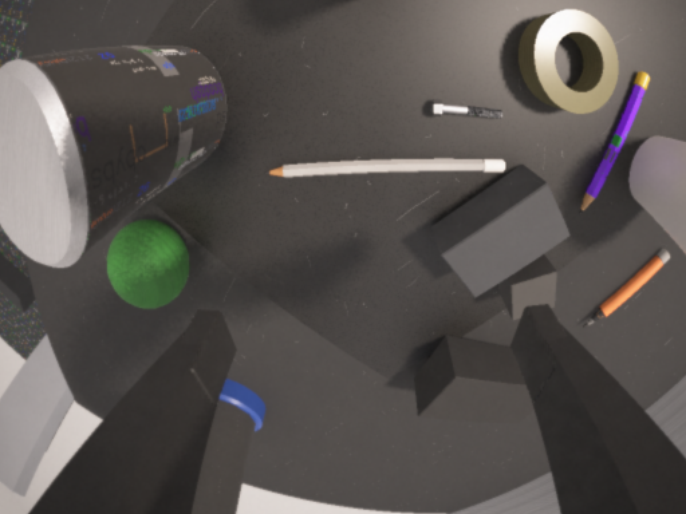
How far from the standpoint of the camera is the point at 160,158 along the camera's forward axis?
0.10 m

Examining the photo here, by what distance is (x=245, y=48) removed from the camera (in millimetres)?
135

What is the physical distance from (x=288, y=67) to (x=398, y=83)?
0.184ft

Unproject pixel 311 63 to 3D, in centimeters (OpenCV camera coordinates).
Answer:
(-1.7, -9.5, 13.8)

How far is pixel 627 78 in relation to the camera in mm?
114

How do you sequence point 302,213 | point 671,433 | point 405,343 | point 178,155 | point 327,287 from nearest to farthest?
point 178,155 → point 302,213 → point 327,287 → point 405,343 → point 671,433

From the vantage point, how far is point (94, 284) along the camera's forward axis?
0.24m

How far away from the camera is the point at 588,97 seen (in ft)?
0.37

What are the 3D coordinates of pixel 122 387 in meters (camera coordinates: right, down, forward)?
(-0.314, 0.187, 0.356)

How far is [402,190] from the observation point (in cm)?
17.2

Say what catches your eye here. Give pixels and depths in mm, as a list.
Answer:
- bolt [462,110]: 139 mm
- pencil [389,166]: 159 mm
- ball [148,264]: 158 mm
- can [91,139]: 66 mm
- block [500,230]: 145 mm

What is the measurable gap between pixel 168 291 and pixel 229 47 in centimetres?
14.0

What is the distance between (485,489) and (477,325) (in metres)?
0.55

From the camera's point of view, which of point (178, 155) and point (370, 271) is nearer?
point (178, 155)

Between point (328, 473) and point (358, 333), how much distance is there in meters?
0.35

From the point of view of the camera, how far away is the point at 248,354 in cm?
26.7

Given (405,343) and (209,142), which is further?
(405,343)

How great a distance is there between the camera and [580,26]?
9.3cm
